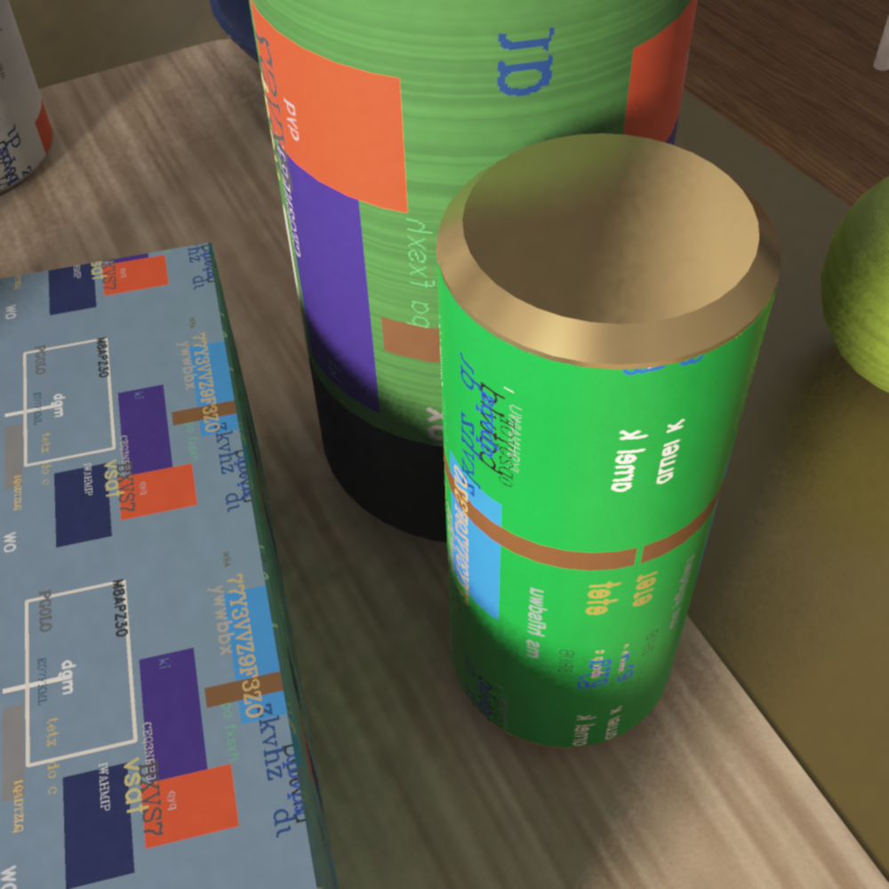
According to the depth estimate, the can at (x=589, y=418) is 17 cm from the camera.
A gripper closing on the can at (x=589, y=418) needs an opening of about 5 cm.
